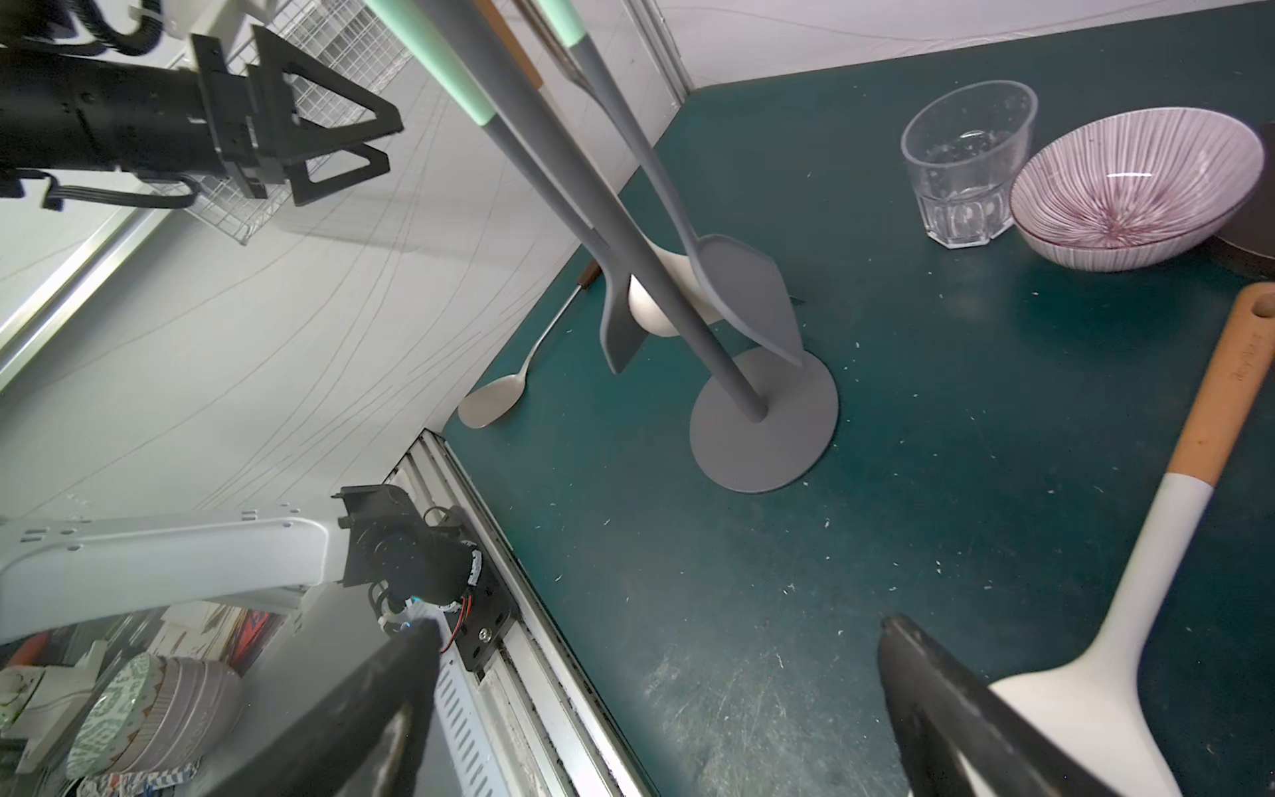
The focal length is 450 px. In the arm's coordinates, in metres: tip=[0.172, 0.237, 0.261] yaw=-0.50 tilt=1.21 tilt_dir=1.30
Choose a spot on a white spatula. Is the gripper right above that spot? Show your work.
White spatula: pixel (1104, 663)
Going straight down, the gripper lands at: (876, 732)
Error right in the image ~ 0.116 m
Error up in the image ~ 0.021 m
Image right, in the arm's axes = (cos(yaw), sin(yaw)) = (cos(-0.50), sin(-0.50)) = (0.878, -0.479)
Image up, in the arm's axes = (-sin(yaw), cos(yaw)) = (0.479, 0.878)
Move = error right * image right + error up * image up = 0.116 * (0.878, -0.479) + 0.021 * (0.479, 0.878) = (0.112, -0.037) m
Goal = tip + move = (0.172, 0.237) + (0.112, -0.037) = (0.284, 0.200) m
Distance to move = sqrt(0.112**2 + (-0.037)**2) = 0.118 m
Lined up (within 0.02 m)? 0.118 >= 0.02, so no
